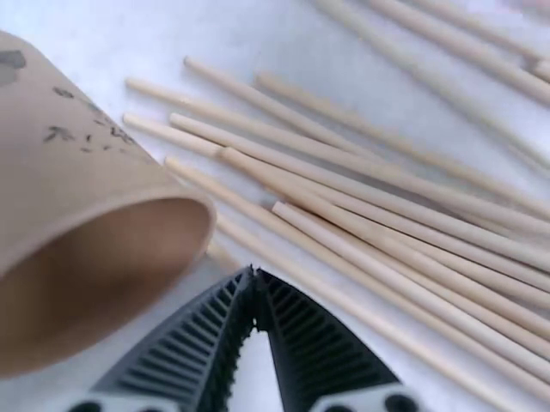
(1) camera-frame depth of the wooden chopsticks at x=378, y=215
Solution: around 14.1 centimetres
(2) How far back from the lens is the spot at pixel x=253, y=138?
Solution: around 15.1 centimetres
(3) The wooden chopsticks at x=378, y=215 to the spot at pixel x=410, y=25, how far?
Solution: around 7.7 centimetres
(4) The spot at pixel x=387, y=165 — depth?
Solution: around 14.3 centimetres
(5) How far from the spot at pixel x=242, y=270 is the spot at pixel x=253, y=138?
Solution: around 5.3 centimetres
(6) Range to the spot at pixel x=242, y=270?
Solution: around 12.9 centimetres
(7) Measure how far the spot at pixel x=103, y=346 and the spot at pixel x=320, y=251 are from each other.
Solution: around 8.6 centimetres
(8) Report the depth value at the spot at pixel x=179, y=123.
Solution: around 15.4 centimetres
